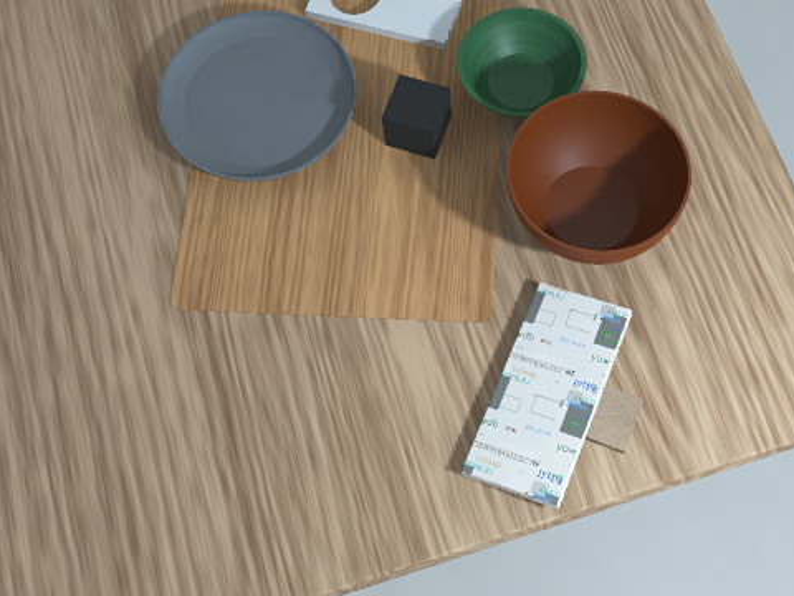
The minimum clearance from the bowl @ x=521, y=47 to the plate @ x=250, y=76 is 82mm.
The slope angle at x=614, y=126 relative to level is 65 degrees.
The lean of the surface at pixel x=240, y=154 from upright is 90 degrees.
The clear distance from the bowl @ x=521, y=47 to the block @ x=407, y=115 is 12mm.
